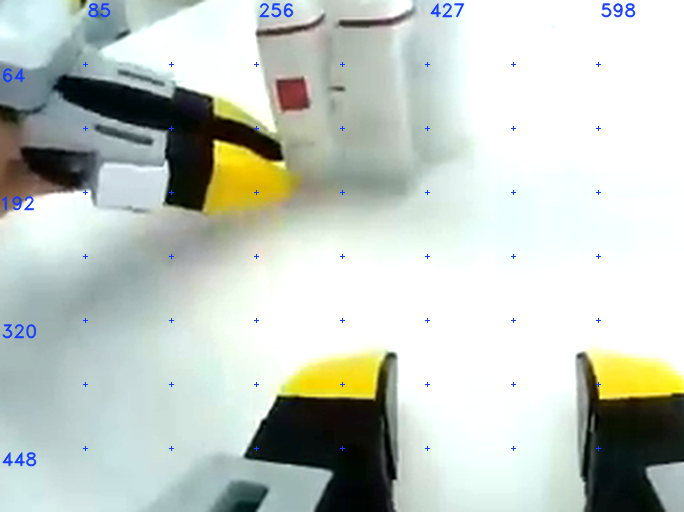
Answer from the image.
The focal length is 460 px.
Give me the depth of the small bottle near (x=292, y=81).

7.6 inches

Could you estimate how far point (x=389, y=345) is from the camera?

6.1 inches

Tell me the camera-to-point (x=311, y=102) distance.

7.9 inches

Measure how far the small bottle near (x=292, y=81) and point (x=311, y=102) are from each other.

0.5 inches

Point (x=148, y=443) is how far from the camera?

5.6 inches

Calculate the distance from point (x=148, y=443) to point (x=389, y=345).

3.7 inches

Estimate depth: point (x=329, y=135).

8.5 inches

